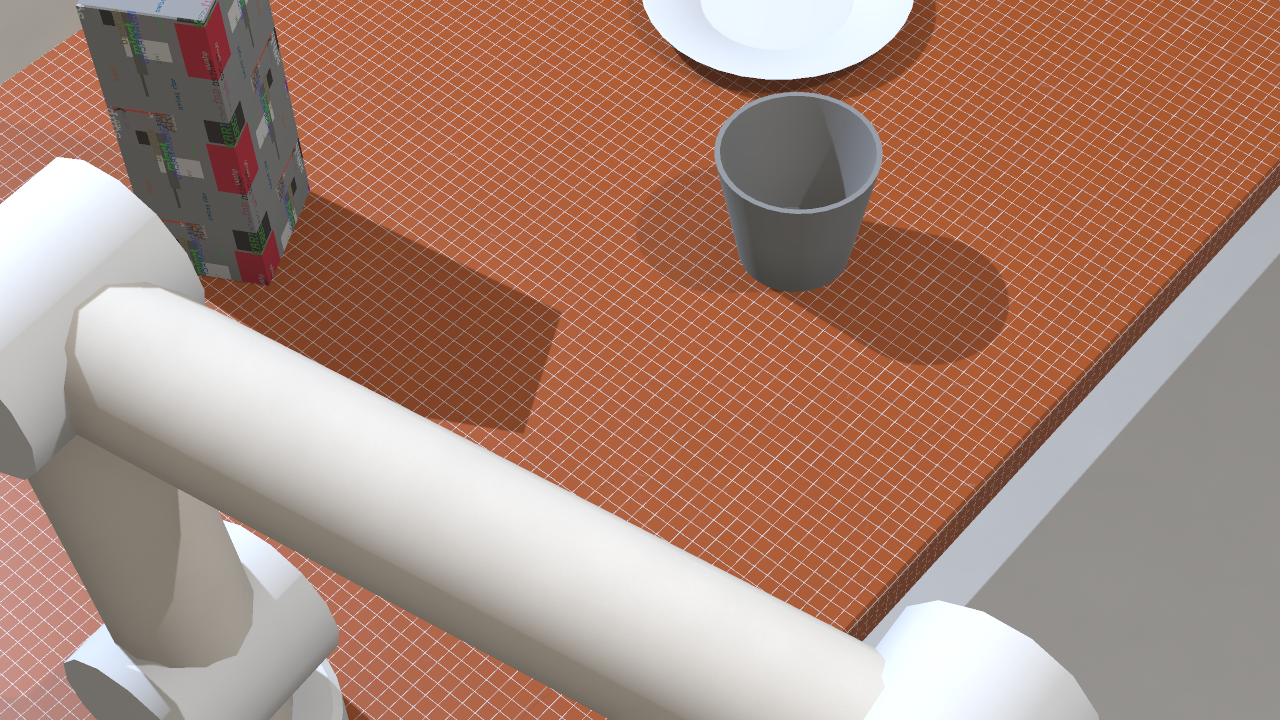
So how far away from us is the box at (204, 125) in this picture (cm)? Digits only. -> 110
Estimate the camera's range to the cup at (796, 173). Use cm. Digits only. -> 120
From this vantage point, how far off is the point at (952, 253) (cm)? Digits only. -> 120
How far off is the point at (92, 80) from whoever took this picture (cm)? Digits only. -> 130
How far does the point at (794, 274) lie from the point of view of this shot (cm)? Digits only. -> 117
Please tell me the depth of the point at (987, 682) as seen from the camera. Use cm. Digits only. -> 69
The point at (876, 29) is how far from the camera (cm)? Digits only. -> 130
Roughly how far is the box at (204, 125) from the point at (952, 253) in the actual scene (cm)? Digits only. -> 41
